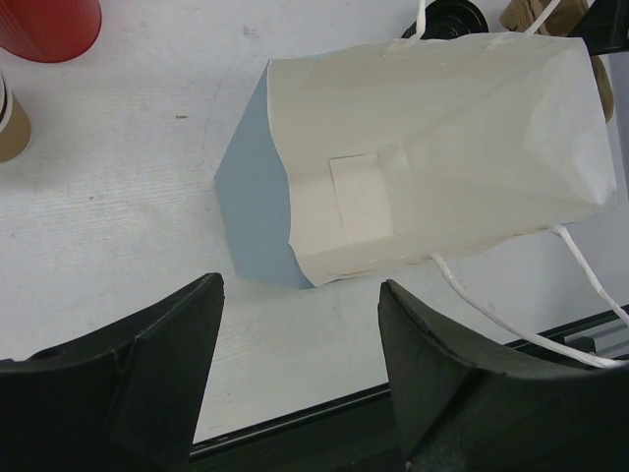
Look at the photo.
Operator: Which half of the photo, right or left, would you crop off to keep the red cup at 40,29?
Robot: right
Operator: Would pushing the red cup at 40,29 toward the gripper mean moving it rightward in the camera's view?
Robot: yes
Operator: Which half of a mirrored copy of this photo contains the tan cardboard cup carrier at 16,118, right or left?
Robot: right
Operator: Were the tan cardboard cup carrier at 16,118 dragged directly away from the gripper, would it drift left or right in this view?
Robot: left
